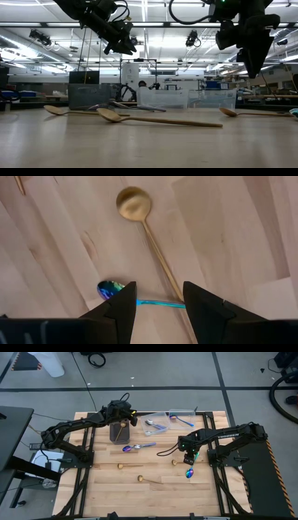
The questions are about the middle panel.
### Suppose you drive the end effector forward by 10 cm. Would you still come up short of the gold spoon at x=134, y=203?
No.

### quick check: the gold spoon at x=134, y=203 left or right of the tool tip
Left.

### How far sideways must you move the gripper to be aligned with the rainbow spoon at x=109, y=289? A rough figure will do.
6 cm left.

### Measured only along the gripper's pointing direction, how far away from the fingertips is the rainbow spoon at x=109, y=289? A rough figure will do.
9 cm.

